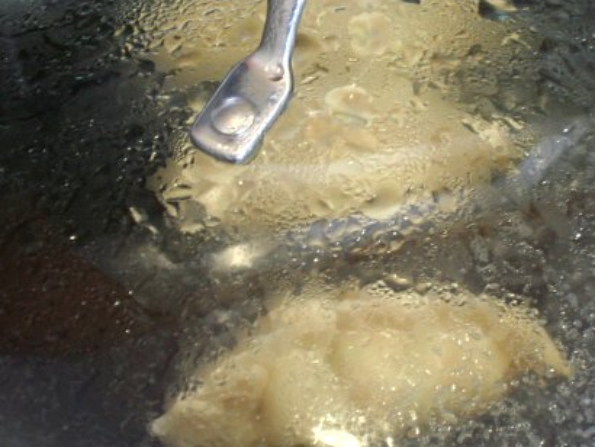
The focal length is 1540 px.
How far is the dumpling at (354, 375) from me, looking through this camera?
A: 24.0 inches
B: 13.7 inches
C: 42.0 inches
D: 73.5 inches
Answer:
B: 13.7 inches
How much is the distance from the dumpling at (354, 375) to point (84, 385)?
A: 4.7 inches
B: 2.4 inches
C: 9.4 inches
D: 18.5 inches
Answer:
B: 2.4 inches
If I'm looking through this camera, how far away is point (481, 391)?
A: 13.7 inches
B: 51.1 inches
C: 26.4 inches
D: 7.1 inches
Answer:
A: 13.7 inches
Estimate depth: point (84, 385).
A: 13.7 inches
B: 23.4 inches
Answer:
A: 13.7 inches
